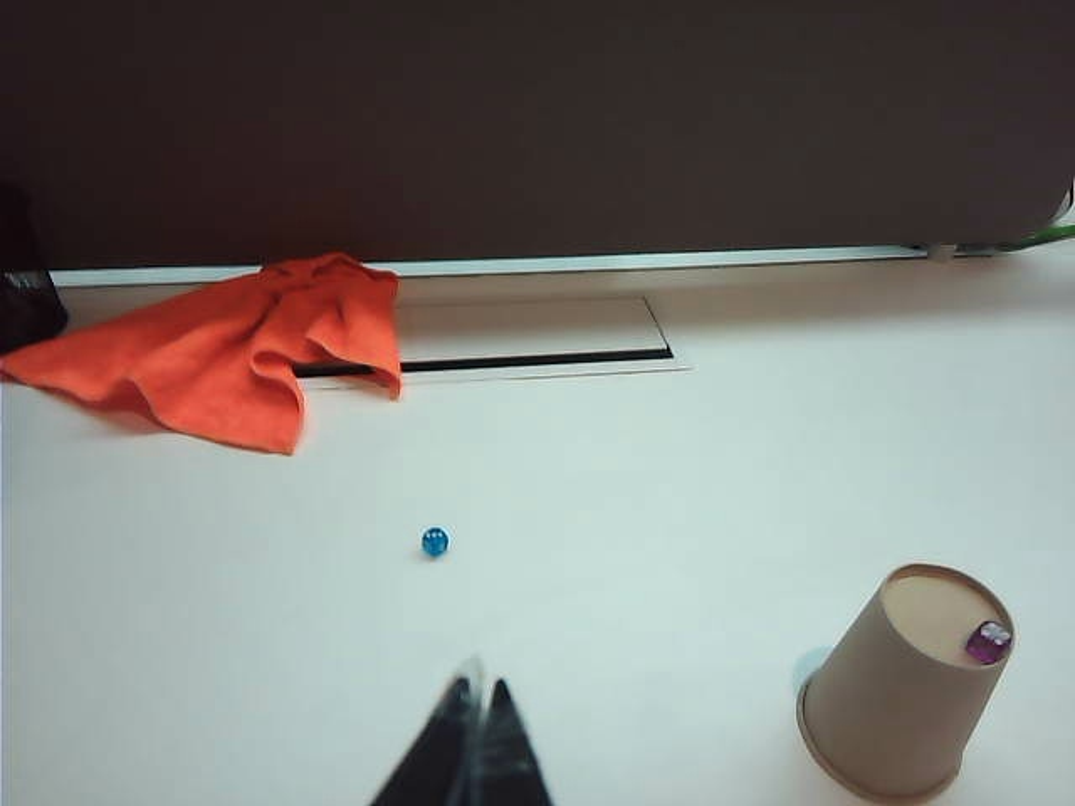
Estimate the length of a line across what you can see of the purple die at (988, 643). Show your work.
Physical size ≈ 1.7 cm
Edge pixels: (976, 659), (1002, 626)
Size in pixels = √((1002 − 976)² + (659 − 626)²) = 42 px
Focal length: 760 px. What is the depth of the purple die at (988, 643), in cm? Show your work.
Distance from the camera = focal length × physical size ÷ size in pixels = 760 × 1.7 ÷ 42 = 30.8 cm
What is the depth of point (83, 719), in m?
0.353
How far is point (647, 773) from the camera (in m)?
0.351
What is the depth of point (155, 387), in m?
0.499
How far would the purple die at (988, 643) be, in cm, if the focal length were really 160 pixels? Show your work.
Distance from the camera = focal length × physical size ÷ size in pixels = 160 × 1.7 ÷ 42 = 6.5 cm
